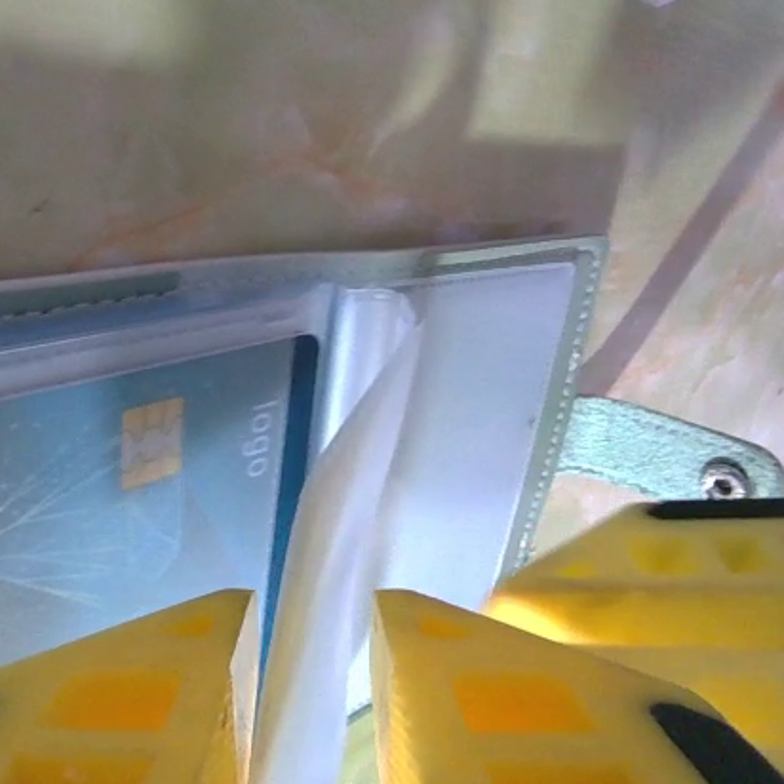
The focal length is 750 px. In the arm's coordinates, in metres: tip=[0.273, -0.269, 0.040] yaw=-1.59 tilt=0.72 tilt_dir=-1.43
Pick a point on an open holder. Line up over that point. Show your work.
Open holder: pixel (486, 442)
Where the gripper would land: (244, 524)
Offset right in the picture ≈ 0.061 m
Offset up in the picture ≈ -0.011 m, ignoring height (the point only appears above the landing spot because of the viewpoint)
Picture right, in the arm's axes = (cos(yaw), sin(yaw)) = (cos(-1.59), sin(-1.59)) = (-0.019, -1.000)
Picture up, in the arm's axes = (-sin(yaw), cos(yaw)) = (1.000, -0.019)
Move = offset right · picture right + offset up · picture up = 0.061 · (-0.019, -1.000) + (-0.011) · (1.000, -0.019) = (-0.012, -0.061) m
New position = tip + move = (0.273, -0.269) + (-0.012, -0.061) = (0.261, -0.330) m
Distance to move = √((-0.012)² + (-0.061)²) = 0.062 m
Already lined up (within 0.02 m)? 0.062 ≥ 0.02, so no
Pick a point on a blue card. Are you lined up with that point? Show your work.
Blue card: pixel (105, 499)
Where the gripper would land: (244, 524)
Offset right in the picture ≈ -0.020 m
Offset up in the picture ≈ 0.013 m
Picture right, in the arm's axes = (cos(yaw), sin(yaw)) = (cos(-1.59), sin(-1.59)) = (-0.019, -1.000)
Picture up, in the arm's axes = (-sin(yaw), cos(yaw)) = (1.000, -0.019)
Move = offset right · picture right + offset up · picture up = -0.020 · (-0.019, -1.000) + 0.013 · (1.000, -0.019) = (0.013, 0.020) m
New position = tip + move = (0.273, -0.269) + (0.013, 0.020) = (0.286, -0.249) m
Distance to move = √(0.013² + 0.020²) = 0.024 m
Lined up (within 0.02 m)? 0.024 ≥ 0.02, so no
